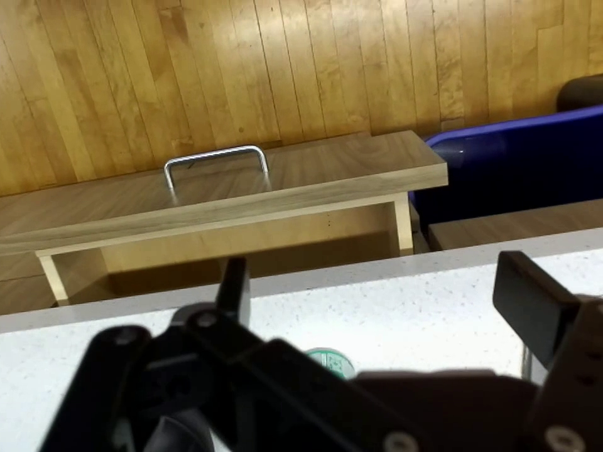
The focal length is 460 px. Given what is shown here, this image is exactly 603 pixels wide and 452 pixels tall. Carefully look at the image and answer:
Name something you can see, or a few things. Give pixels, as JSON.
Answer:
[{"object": "green-and-silver metal can", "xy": [330, 361]}]

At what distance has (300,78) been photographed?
113.8 cm

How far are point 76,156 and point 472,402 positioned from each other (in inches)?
52.01

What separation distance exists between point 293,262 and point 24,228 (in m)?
0.284

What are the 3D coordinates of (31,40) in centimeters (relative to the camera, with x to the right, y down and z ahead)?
(-67.3, -46.3, 111.6)

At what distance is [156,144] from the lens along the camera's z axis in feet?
3.954

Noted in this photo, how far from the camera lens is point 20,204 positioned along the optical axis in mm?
1061

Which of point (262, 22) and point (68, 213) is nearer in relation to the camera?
point (68, 213)

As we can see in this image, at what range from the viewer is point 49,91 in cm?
116.1

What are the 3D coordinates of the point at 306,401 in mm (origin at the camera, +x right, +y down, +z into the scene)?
(1, 30, 79)

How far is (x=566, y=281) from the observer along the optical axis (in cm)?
38.1

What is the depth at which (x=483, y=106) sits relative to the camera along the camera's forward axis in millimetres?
1155

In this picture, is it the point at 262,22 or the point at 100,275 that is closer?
the point at 100,275

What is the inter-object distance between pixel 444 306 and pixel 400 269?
0.153 feet

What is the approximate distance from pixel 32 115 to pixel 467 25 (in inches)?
44.08

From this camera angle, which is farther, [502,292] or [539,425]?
[502,292]

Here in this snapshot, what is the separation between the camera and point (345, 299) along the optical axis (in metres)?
0.387

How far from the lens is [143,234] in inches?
16.76
